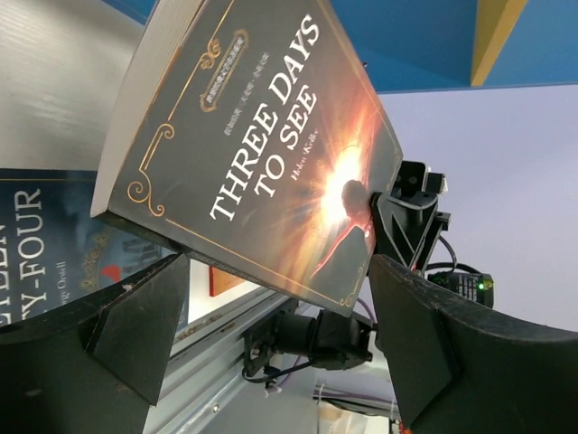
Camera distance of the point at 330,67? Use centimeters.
About 18.6 centimeters

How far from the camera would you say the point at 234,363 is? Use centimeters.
About 46.2 centimeters

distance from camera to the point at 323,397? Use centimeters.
About 80.6 centimeters

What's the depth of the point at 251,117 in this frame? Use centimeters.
About 15.2 centimeters

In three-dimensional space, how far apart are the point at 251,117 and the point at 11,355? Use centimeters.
About 12.0 centimeters

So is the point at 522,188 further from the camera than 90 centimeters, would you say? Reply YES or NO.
NO

